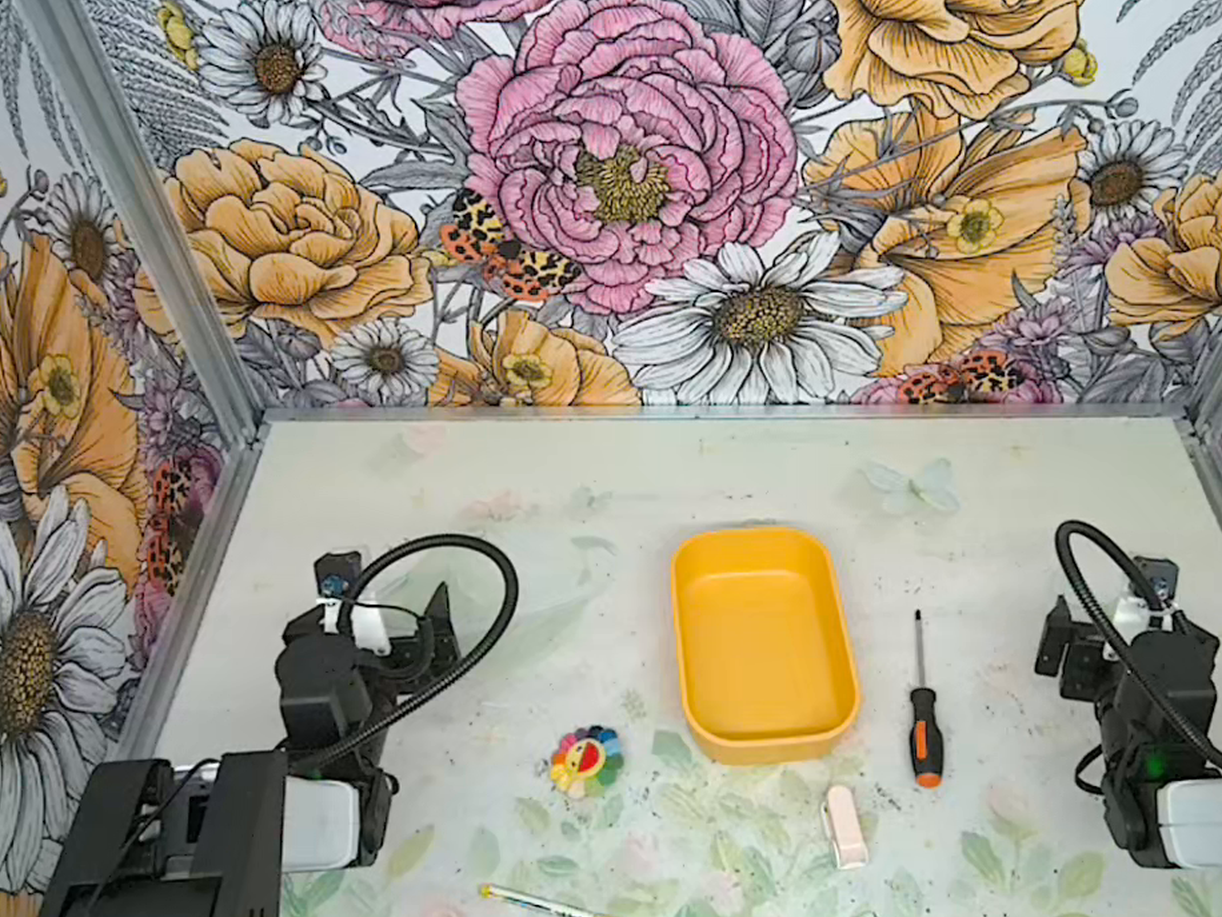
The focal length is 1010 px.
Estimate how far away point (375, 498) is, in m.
1.161
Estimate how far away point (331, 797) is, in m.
0.670
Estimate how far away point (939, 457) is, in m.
1.208
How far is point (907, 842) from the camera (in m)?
0.905
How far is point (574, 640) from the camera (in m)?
1.030
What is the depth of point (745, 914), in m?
0.859
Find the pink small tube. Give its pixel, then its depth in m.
(845, 825), 0.881 m
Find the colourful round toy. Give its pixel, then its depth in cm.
(586, 762), 93.0 cm
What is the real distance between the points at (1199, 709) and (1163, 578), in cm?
12.3
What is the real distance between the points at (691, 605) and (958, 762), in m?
0.301
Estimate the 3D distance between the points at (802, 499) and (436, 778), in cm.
49.9
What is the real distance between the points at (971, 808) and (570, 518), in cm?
51.8
